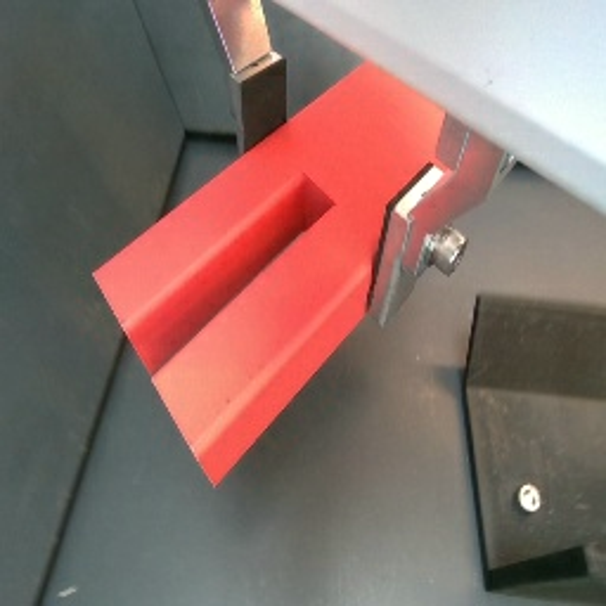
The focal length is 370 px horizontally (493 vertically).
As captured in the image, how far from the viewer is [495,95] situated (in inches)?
2.34

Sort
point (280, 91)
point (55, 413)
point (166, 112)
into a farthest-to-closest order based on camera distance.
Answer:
point (166, 112) → point (55, 413) → point (280, 91)

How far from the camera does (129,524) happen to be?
188mm

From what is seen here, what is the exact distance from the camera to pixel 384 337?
23.2cm

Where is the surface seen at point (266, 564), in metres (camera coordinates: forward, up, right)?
(0.181, -0.095, -0.015)

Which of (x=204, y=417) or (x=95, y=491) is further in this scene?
(x=95, y=491)

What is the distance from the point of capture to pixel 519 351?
0.20m

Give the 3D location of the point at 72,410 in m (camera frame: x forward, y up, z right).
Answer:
(0.194, -0.042, -0.118)

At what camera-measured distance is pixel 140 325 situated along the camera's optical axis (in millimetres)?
132

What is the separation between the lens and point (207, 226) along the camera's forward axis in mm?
147

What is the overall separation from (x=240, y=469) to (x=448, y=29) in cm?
17.9

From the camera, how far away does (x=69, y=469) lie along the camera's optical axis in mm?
188

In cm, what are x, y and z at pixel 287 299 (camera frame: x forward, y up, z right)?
(13.0, 0.2, -0.3)

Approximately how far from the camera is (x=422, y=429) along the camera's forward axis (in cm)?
20.8

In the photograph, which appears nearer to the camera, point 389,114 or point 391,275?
point 391,275

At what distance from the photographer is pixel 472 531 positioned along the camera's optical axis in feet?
0.61

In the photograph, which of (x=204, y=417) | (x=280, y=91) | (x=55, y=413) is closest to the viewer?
(x=204, y=417)

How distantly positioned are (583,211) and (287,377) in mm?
274

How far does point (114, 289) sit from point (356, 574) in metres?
0.15

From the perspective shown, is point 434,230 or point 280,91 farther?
point 280,91

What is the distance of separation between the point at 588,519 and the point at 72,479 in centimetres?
25.9

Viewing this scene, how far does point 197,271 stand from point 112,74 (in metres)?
0.18

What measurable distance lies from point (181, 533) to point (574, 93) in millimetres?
199
